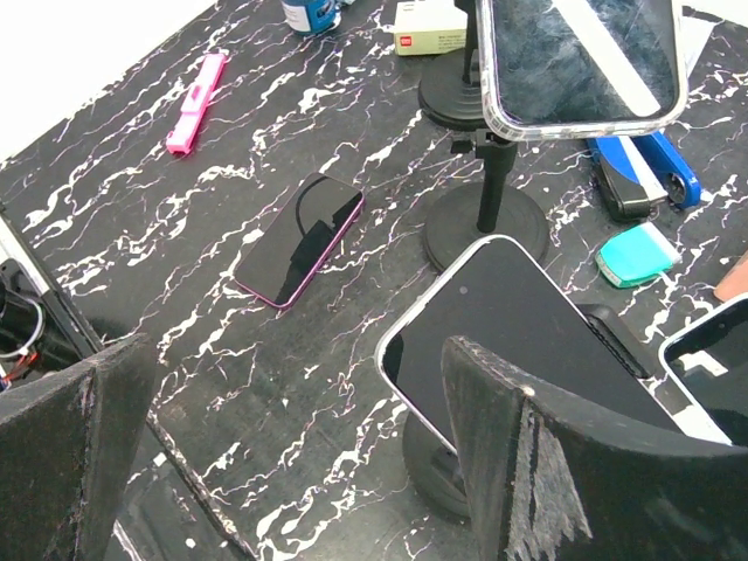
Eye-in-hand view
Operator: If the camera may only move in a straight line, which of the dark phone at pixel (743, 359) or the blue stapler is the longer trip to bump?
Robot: the blue stapler
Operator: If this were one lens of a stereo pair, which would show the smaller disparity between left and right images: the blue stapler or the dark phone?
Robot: the blue stapler
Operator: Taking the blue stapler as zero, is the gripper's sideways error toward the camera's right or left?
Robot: left
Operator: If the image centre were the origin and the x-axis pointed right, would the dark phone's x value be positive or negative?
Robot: positive
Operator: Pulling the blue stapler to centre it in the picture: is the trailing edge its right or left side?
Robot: right
